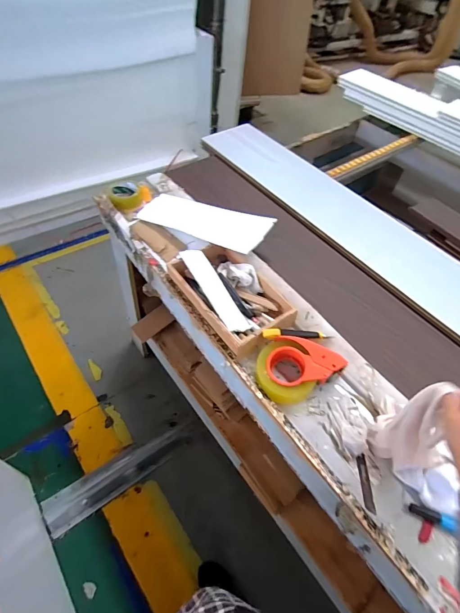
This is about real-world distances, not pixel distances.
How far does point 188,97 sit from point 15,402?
1954 mm

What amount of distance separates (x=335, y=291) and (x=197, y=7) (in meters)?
1.90

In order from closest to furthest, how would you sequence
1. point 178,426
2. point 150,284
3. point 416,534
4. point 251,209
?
point 416,534 < point 150,284 < point 251,209 < point 178,426

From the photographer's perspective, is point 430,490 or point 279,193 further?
point 279,193

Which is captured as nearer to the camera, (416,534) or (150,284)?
(416,534)

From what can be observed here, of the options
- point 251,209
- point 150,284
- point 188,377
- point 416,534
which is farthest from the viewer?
point 188,377

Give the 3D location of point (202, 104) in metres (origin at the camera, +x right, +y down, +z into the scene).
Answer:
(-0.173, -1.263, 2.126)

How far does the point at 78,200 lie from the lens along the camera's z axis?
77.81 inches

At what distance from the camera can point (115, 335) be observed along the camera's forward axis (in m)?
1.64

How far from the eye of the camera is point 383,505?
0.58m

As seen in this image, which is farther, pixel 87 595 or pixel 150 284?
pixel 87 595

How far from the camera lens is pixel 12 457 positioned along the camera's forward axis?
3.982ft

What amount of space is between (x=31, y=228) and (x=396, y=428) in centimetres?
210.9

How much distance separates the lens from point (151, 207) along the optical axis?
1008mm

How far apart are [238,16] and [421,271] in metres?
2.04

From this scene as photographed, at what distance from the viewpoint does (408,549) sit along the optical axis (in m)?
0.53

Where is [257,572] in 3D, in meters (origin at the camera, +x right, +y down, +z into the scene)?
(0.089, 0.872, 1.115)

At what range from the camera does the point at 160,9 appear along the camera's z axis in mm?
1869

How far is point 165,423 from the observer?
55.08 inches

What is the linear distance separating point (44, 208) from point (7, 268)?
413mm

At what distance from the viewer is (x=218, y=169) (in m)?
1.13

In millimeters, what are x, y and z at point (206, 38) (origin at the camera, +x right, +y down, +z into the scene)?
(-130, -1467, 1864)

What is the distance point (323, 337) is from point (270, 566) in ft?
2.89
